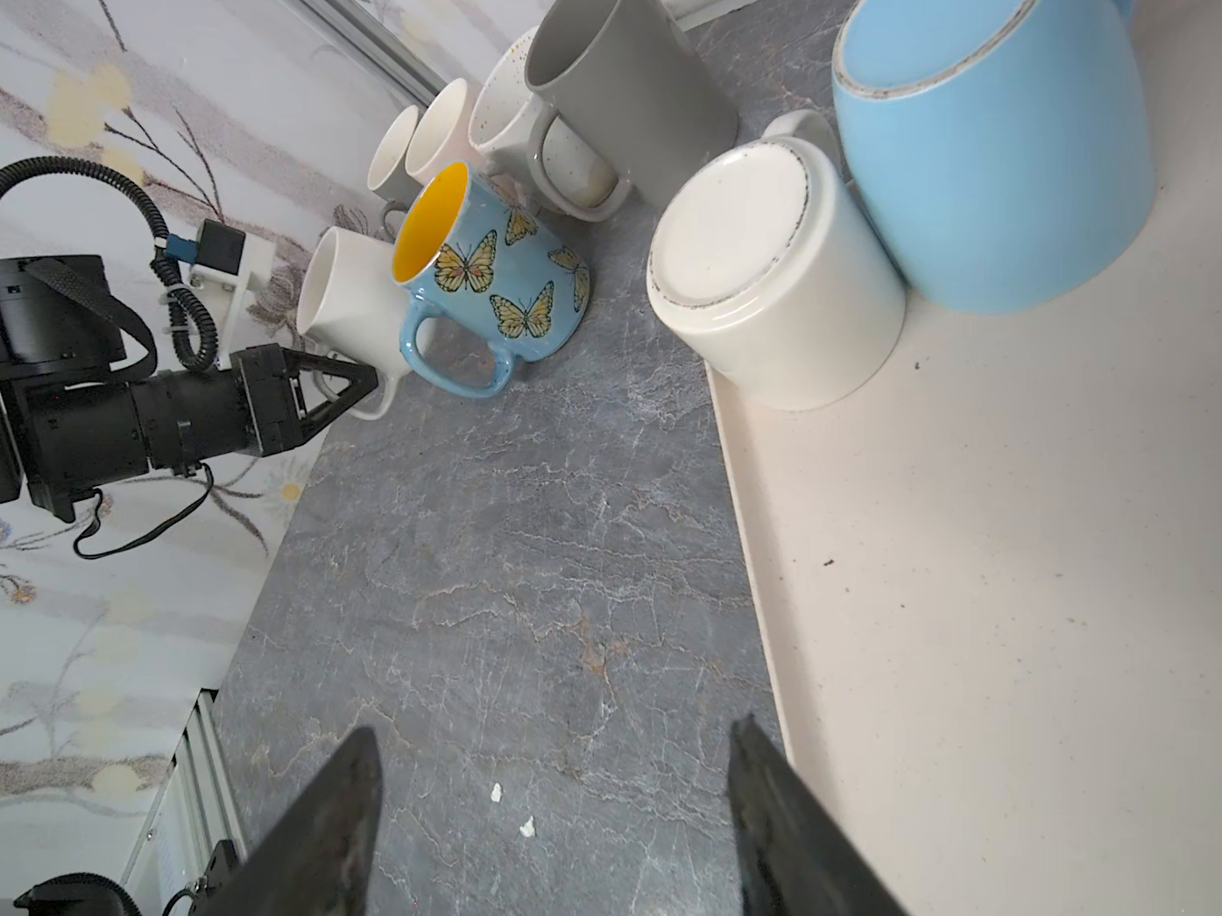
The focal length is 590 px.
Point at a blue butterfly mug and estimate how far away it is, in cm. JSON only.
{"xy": [487, 271], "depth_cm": 37.0}
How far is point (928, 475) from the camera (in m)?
0.226
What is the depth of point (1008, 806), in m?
0.179
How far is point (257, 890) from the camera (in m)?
0.065
